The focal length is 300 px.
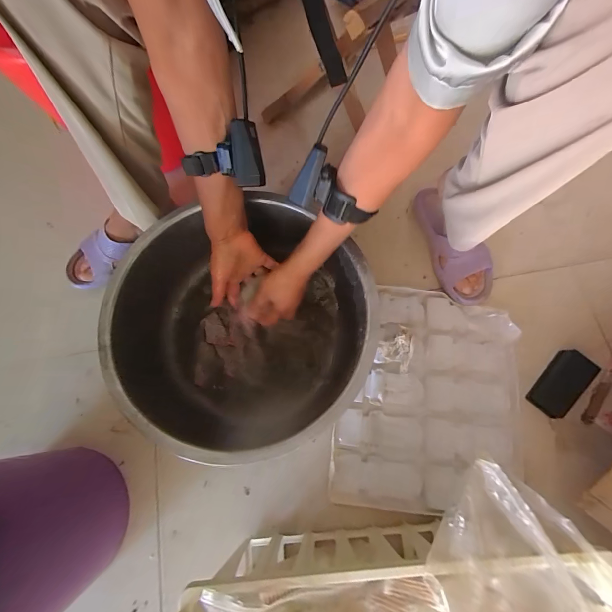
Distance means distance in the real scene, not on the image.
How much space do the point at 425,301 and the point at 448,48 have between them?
15.85 inches

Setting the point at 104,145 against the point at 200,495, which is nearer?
the point at 104,145

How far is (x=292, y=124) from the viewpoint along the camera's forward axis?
71.1cm

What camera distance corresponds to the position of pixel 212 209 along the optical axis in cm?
40.1

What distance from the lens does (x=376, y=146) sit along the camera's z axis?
0.290 meters

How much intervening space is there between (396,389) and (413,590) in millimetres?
245

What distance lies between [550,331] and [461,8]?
1.776ft

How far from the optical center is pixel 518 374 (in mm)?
497

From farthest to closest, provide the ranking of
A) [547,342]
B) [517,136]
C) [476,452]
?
[547,342], [476,452], [517,136]

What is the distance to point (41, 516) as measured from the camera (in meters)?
0.390

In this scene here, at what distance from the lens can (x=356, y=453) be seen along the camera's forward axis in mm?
471

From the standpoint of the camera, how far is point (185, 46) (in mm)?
285

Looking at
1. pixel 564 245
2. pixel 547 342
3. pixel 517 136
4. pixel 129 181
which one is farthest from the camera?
pixel 564 245

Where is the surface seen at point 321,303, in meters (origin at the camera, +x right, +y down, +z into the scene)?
(0.029, -0.004, 0.542)

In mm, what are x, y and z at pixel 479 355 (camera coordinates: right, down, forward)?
(298, 84, 508)

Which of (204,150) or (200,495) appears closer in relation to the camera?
(204,150)

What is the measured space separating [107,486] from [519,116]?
744 mm

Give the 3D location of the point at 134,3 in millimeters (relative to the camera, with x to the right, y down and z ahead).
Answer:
(-151, -266, 260)

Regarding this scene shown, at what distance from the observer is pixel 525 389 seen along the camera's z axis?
1.623 feet

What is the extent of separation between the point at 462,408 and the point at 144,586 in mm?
572

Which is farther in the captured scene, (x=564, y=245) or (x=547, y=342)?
(x=564, y=245)

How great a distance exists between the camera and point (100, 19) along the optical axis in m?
0.268

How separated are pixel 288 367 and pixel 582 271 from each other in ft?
1.936
